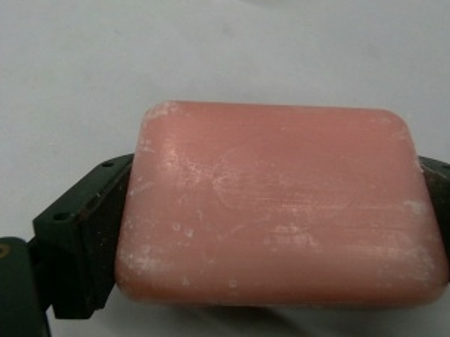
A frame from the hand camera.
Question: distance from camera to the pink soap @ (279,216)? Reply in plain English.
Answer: The distance between the lens and the pink soap @ (279,216) is 2.8 inches.

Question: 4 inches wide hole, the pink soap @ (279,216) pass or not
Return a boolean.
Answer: true

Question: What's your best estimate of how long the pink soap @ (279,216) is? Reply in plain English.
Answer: A ruler laid along the pink soap @ (279,216) would read about 2.8 inches.

